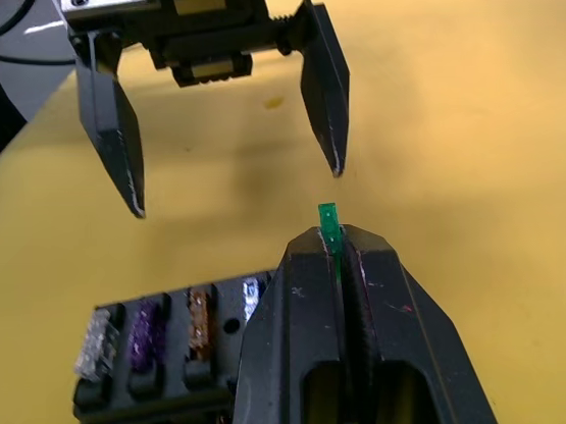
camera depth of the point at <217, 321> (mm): 122
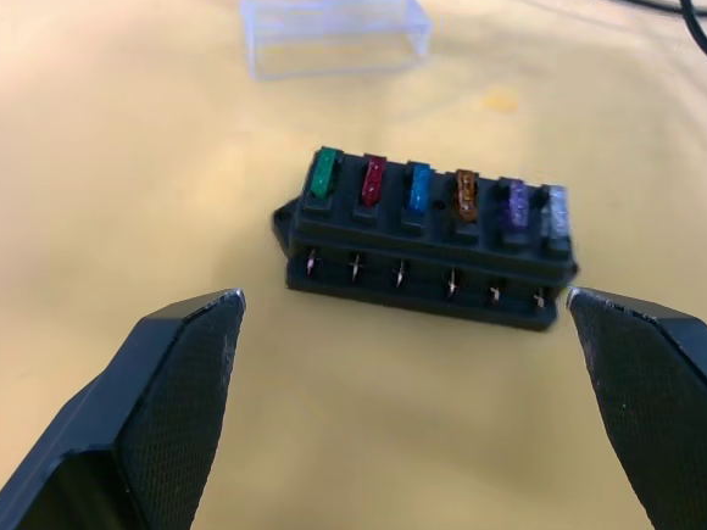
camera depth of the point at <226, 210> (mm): 189
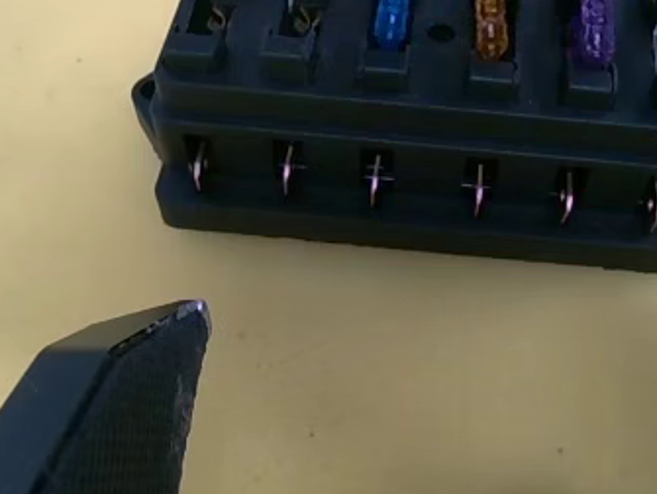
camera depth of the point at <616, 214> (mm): 127
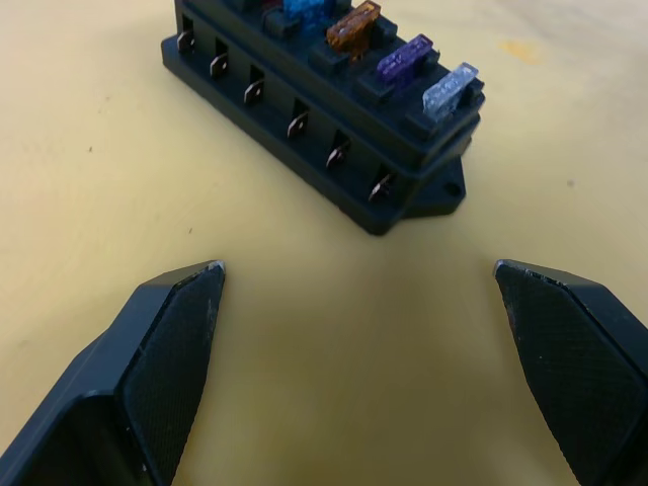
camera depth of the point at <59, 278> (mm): 97
